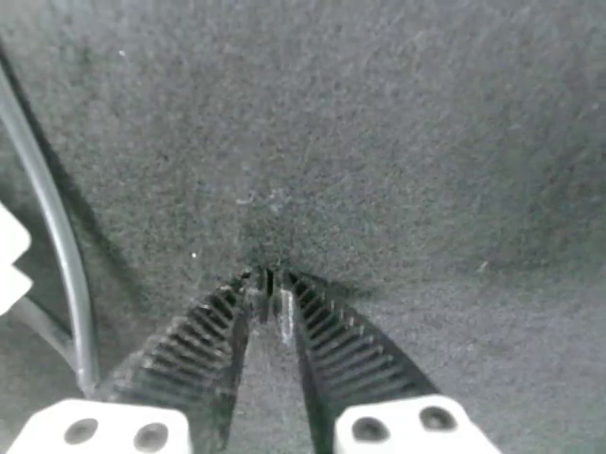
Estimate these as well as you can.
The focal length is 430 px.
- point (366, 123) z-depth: 9 cm.
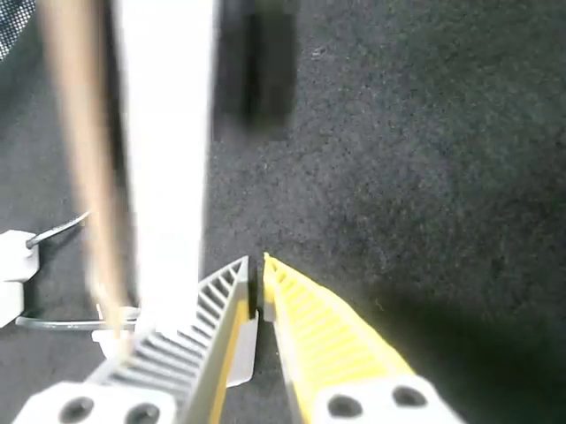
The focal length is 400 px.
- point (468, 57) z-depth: 14 cm.
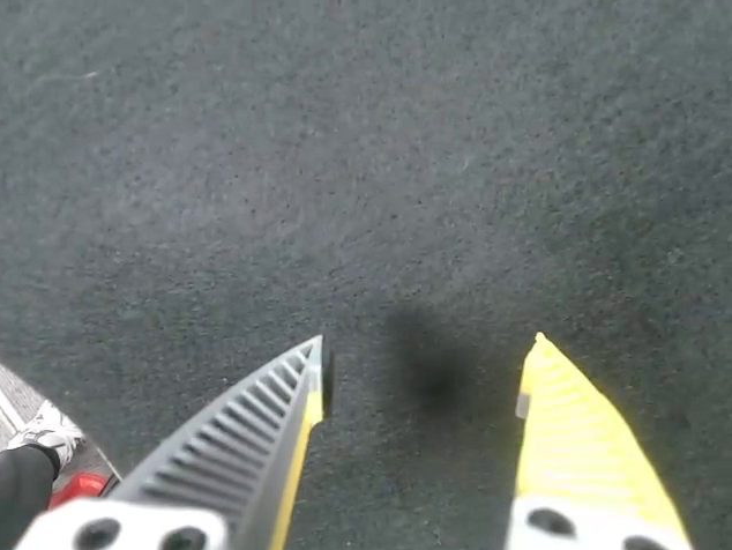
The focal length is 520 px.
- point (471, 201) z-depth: 15 cm.
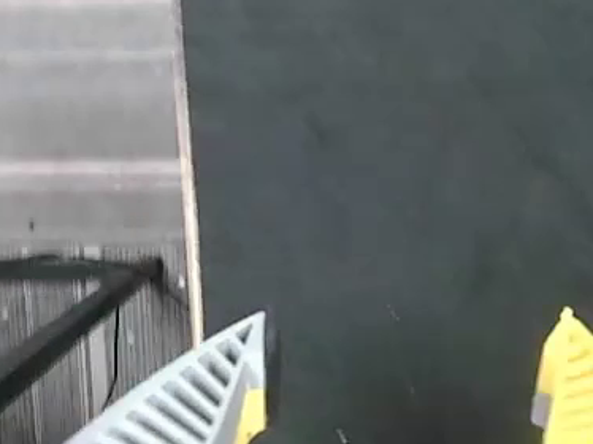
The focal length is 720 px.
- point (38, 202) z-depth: 105 cm.
